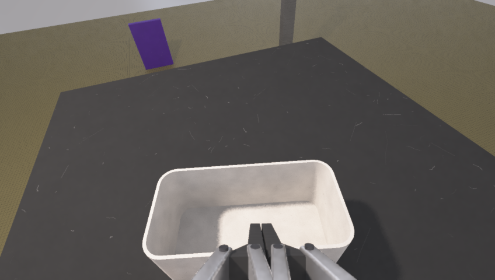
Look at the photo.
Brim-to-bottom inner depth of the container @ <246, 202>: 9 cm
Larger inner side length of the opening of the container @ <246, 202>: 19 cm
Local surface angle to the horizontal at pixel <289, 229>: 0 degrees
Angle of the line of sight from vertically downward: 44 degrees
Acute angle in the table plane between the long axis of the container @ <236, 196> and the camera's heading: 90 degrees
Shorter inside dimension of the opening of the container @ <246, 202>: 9 cm
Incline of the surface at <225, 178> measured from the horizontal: 90 degrees
